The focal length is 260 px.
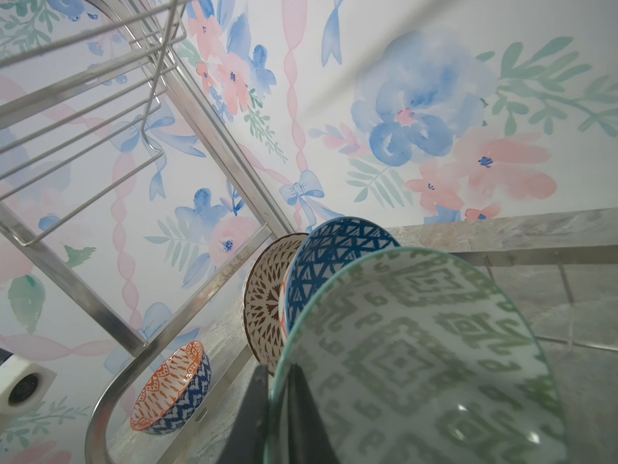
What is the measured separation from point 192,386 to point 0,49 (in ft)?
1.960

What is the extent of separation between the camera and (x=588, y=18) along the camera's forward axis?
0.218 metres

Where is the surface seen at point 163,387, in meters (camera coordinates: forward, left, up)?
(0.362, 0.218, -0.216)

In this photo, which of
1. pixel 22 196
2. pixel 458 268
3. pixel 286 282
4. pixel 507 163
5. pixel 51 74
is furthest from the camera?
pixel 51 74

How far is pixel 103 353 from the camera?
1.461ft

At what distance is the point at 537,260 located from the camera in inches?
10.06

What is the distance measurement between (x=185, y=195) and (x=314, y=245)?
479 millimetres

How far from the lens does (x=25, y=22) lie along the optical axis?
1.299 feet

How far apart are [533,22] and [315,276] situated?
26.0 centimetres

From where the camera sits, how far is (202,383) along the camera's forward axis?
1.036 feet

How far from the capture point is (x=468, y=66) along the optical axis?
0.896 ft

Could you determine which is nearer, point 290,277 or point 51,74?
point 290,277

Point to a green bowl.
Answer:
(408, 353)

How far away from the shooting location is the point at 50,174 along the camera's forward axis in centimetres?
40.6

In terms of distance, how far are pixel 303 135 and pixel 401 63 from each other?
0.627 ft

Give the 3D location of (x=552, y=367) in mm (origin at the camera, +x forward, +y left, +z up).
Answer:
(191, -156, -83)

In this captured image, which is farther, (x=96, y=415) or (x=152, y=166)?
(x=152, y=166)

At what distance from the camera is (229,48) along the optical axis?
439 mm
